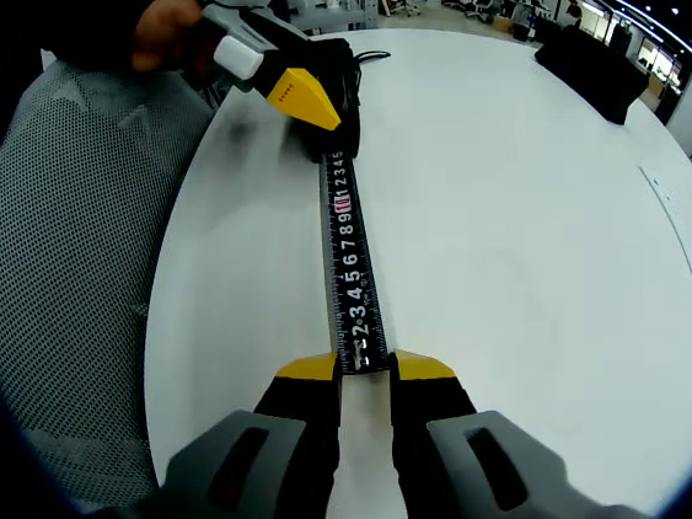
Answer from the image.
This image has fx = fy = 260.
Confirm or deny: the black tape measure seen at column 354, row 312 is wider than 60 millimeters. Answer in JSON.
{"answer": false}
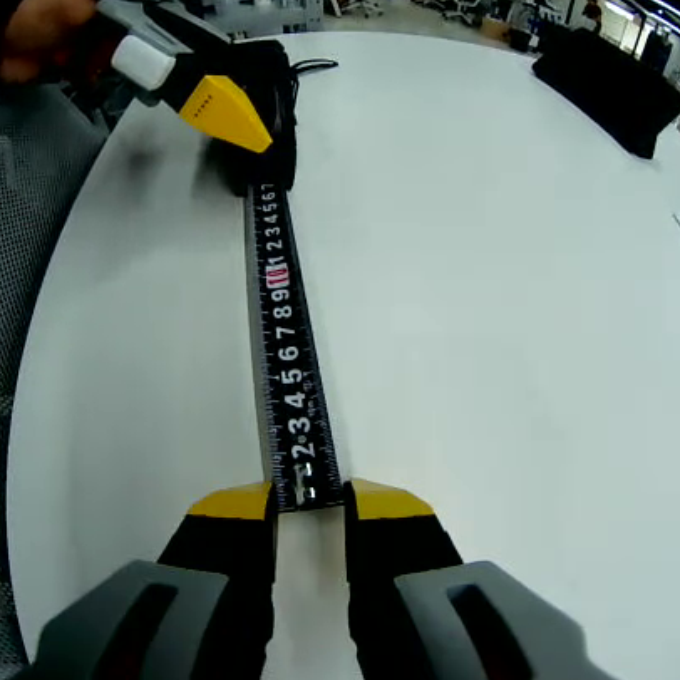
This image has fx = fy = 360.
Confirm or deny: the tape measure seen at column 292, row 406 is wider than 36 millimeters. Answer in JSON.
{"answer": false}
